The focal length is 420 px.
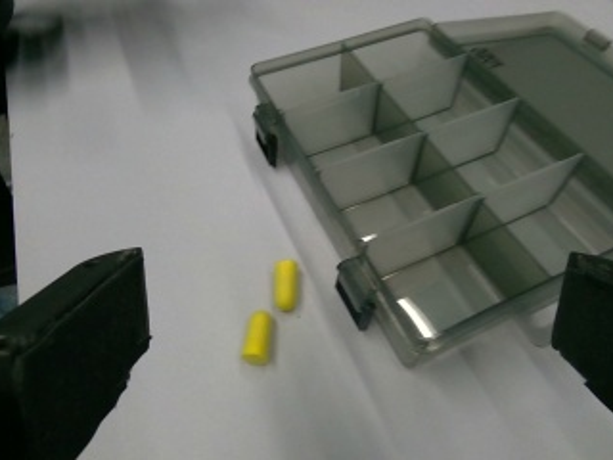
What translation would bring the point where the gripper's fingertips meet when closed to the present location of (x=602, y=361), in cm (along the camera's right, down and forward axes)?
(4.5, 1.7, -3.7)

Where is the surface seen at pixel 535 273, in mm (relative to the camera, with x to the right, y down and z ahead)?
(98, 18, 177)

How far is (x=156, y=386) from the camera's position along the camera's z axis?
193 mm

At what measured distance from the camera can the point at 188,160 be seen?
0.274 m

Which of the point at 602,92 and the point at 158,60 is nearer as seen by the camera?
the point at 602,92

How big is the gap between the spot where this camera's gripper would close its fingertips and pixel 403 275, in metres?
0.115

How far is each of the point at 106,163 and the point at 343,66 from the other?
170 mm

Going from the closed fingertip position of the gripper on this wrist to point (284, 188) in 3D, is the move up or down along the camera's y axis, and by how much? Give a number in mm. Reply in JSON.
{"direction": "up", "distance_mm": 32}

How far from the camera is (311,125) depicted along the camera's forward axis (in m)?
0.249

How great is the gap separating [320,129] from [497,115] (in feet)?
0.333

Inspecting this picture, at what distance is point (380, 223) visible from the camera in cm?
23.8

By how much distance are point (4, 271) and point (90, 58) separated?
240 mm

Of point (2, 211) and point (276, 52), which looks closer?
point (276, 52)

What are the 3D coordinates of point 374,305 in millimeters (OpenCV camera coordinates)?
(30, 33, 181)

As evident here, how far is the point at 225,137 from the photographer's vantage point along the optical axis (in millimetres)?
285

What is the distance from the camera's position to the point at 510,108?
0.771ft

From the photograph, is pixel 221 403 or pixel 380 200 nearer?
pixel 221 403

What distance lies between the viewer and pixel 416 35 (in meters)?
0.282

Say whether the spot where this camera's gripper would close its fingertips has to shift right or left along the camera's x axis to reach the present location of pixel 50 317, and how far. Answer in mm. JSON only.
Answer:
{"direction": "left", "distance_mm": 47}

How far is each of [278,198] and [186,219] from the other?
0.056 meters

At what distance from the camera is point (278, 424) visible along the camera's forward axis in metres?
0.181

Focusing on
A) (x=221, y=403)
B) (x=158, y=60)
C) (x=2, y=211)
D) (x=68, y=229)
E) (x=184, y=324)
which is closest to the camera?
(x=221, y=403)

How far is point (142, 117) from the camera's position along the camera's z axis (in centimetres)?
30.0

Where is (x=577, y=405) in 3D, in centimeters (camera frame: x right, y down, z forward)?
(11.9, 7.7, 18.1)

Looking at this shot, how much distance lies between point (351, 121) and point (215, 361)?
161 mm

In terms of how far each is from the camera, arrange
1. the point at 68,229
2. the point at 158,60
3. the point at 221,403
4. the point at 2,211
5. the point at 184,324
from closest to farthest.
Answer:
1. the point at 221,403
2. the point at 184,324
3. the point at 68,229
4. the point at 158,60
5. the point at 2,211

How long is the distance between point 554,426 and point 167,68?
0.344 metres
